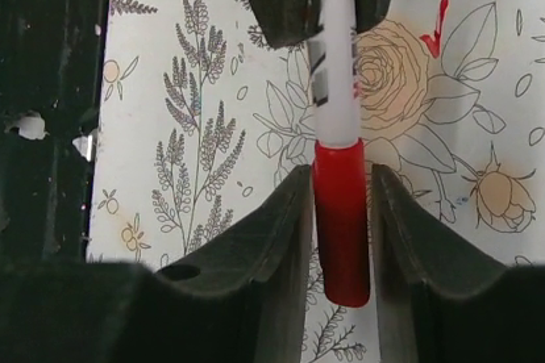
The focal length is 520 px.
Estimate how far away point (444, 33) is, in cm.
16.1
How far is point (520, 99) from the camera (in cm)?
15.4
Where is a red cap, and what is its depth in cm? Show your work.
Pixel: (338, 174)
Edge pixels: (318, 226), (367, 223)
Size in pixels = √((367 − 318)² + (226 − 223)²) = 49 px
Physical size ≈ 1.1 cm
Depth = focal length × physical size ÷ size in pixels = 520 × 1.1 ÷ 49 = 11.7 cm
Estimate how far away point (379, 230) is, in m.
0.113
